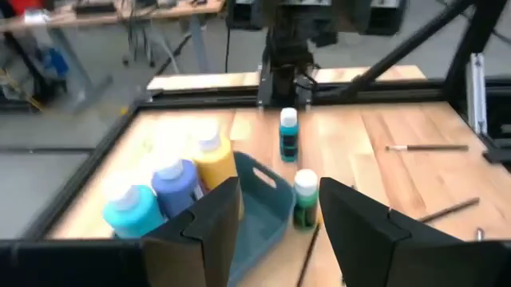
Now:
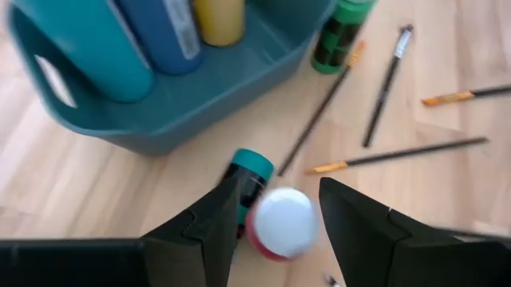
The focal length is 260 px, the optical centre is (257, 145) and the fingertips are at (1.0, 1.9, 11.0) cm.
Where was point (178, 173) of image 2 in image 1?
out of view
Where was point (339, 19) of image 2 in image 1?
[301, 205]
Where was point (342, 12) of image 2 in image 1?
[301, 201]
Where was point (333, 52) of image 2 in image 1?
[304, 219]
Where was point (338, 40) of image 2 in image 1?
[304, 213]
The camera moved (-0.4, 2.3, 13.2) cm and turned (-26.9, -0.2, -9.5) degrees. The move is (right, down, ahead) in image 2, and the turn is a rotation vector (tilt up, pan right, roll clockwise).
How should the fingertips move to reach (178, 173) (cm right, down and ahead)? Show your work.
In image 1: out of view, so can't triangulate
Depth: about 21.2 cm
Right of the camera = (x - centre x) * depth / focal length = (178 - 257) * 21.2 / 260 = -6.4 cm
Down from the camera = (y - centre y) * depth / focal length = (173 - 145) * 21.2 / 260 = 2.3 cm
Offset = (right, down, depth) - fingertips = (-6.4, 2.3, 21.2) - (1.0, 1.9, 11.0) = (-7.4, 0.4, 10.2) cm
Between the fingers? no
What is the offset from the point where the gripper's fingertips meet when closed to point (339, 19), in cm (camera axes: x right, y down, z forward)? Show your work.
In image 1: (301, 205)
Lens distortion: small
Without the rotation = (301, 205) rotated by (26.9, 0.2, 9.5) degrees = (302, 88)
Parallax in y = 88 - 19 = 69 px
Pixels from centre = 88 - 145 = -57 px
Depth = (focal length * move down - pixels from centre * move ahead) / parallax = (260 * 2.3 - (-57) * 13.2) / 69 = (598 - (-752.4)) / 69 = 1350.4 / 69 = 19.6 cm
Right of the camera: about 6.3 cm
Down from the camera: about -9.6 cm
Offset = (right, down, depth) - fingertips = (6.3, -9.6, 19.6) - (1.0, 1.9, 11.0) = (5.3, -11.5, 8.6) cm
Between the fingers? no
